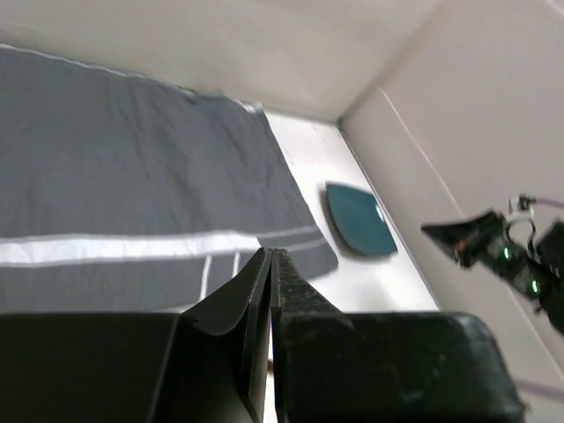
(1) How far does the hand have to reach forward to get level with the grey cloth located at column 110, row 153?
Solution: about 307mm
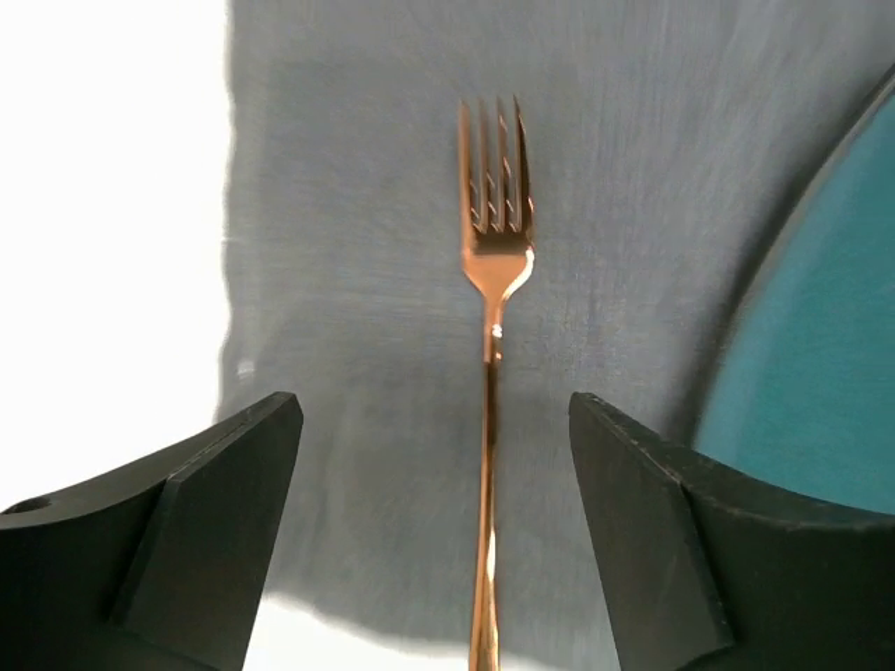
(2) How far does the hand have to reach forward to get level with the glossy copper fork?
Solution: about 57mm
